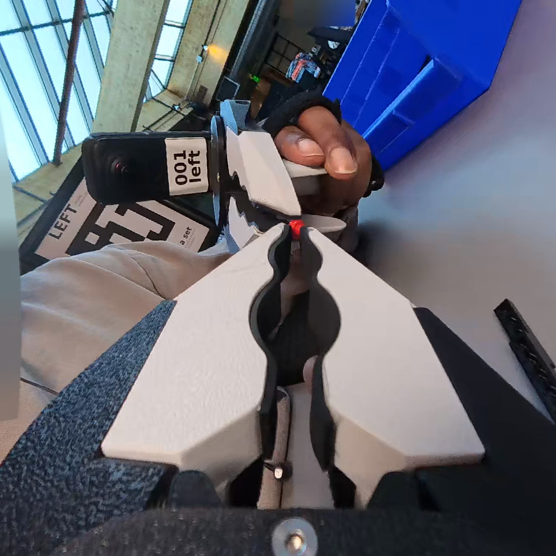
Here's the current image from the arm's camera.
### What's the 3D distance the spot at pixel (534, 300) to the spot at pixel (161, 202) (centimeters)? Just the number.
78.0

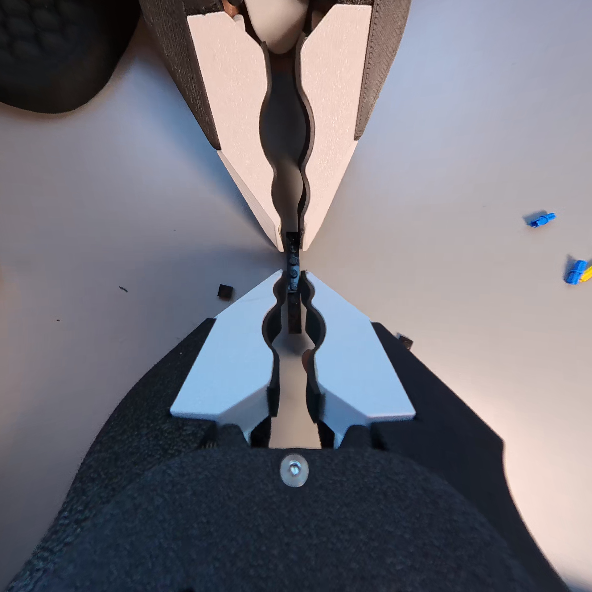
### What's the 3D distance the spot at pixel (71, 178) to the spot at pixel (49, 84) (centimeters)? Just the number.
5.5

